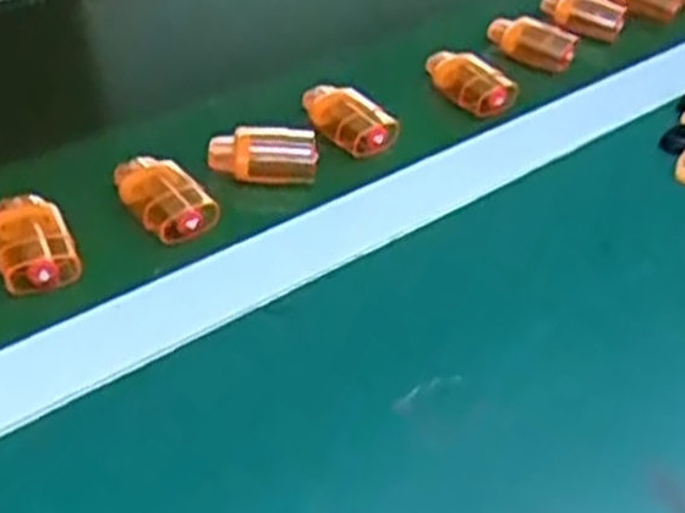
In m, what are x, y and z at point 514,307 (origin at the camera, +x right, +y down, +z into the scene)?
(0.090, 0.027, 0.514)

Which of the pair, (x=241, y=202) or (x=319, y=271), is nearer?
(x=319, y=271)

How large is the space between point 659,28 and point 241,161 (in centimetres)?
35.4

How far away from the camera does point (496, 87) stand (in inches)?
24.31

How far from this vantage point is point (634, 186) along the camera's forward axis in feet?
1.840

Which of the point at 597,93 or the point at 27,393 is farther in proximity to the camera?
the point at 597,93

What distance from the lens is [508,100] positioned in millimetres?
618

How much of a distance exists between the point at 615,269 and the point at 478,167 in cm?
11.8

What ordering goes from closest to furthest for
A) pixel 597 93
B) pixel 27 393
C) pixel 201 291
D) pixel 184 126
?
pixel 27 393 < pixel 201 291 < pixel 597 93 < pixel 184 126

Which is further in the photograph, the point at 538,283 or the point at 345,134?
the point at 345,134

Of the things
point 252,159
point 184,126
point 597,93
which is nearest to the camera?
point 252,159

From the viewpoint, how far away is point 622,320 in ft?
1.660

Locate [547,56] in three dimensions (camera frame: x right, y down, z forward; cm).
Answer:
(14.2, -13.9, 67.8)

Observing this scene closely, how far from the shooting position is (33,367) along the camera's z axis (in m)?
0.428

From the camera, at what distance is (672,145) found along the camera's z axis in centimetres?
60.3

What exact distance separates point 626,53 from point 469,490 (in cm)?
38.0

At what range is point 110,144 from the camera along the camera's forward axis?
90.4cm

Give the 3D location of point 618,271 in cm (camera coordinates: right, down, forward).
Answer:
(14.7, 0.8, 52.2)

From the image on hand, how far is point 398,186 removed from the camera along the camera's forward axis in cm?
55.4

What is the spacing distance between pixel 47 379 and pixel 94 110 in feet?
1.675

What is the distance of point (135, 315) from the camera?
45.8 cm

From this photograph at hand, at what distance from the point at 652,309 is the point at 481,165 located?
14.8 cm

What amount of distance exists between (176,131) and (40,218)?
0.435 metres
